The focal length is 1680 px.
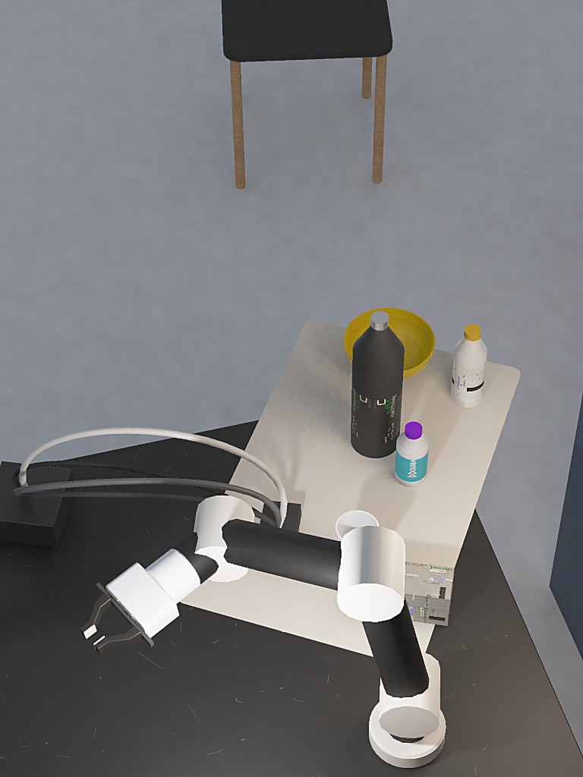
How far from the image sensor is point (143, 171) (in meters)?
4.71

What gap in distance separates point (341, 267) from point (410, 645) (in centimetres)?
215.8

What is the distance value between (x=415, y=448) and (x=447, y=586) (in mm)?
279

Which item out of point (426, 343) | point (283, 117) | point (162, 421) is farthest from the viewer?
point (283, 117)

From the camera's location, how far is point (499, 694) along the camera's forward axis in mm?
2659

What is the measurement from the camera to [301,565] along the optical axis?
236.6 cm

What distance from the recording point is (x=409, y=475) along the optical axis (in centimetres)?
292.0

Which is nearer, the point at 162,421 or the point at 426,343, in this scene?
the point at 426,343

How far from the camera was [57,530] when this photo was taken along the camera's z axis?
9.360 ft

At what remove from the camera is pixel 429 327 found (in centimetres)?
312.2

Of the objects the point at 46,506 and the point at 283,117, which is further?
the point at 283,117

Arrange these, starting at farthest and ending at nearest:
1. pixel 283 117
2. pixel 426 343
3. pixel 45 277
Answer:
pixel 283 117
pixel 45 277
pixel 426 343

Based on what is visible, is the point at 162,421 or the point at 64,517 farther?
the point at 162,421

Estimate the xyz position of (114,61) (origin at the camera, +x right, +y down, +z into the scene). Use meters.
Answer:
(-0.534, -0.986, 5.059)

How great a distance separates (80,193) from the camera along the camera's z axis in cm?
465.0

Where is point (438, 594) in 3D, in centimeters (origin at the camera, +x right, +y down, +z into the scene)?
(23.6, 33.1, 269.7)

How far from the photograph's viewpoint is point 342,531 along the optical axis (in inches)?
110.09

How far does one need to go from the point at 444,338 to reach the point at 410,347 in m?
1.11

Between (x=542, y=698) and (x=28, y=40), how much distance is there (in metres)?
3.16

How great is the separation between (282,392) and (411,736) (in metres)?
0.80

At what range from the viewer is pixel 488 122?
4.84 meters

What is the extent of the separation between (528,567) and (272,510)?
1.14 metres

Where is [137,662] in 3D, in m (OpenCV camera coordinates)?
(-0.248, 0.441, 2.707)
